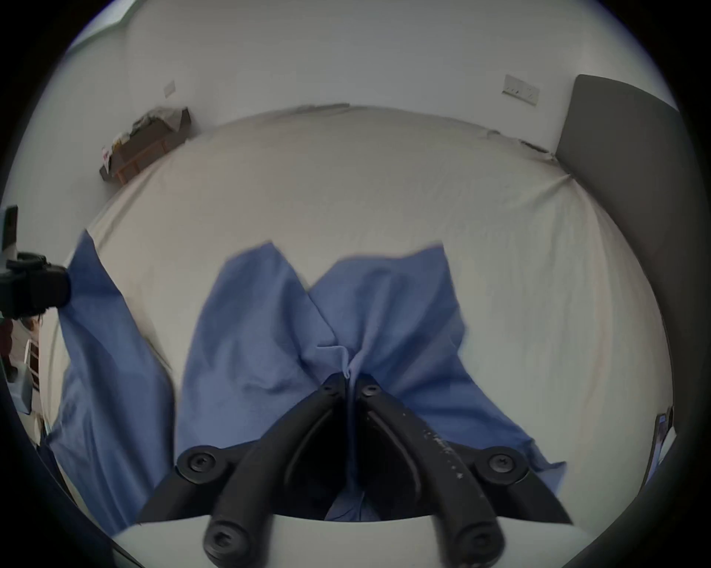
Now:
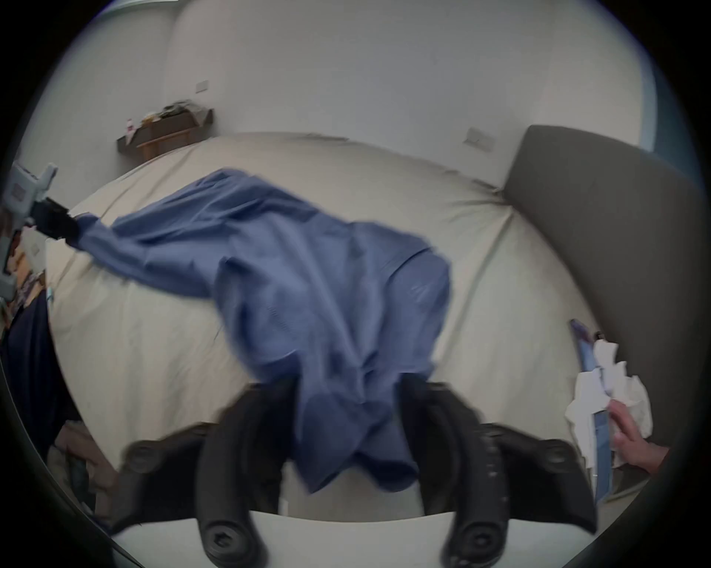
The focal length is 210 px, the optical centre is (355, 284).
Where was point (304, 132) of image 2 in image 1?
[295, 106]
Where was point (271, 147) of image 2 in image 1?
[240, 140]
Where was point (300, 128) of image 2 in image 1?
[288, 103]
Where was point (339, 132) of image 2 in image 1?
[338, 98]
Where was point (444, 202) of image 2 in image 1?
[523, 202]
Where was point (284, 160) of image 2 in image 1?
[244, 161]
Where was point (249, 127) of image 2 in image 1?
[231, 117]
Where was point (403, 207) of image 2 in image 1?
[470, 246]
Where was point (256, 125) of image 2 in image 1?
[238, 113]
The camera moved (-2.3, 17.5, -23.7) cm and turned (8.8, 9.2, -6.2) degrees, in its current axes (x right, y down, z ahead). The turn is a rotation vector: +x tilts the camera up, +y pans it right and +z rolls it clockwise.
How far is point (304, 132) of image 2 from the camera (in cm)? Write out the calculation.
Match in image 1: (295, 106)
Lens distortion: too large to triangulate
Depth ≈ 114.6 cm
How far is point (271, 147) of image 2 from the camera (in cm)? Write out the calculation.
Match in image 1: (240, 140)
Lens distortion: too large to triangulate
Depth ≈ 71.0 cm
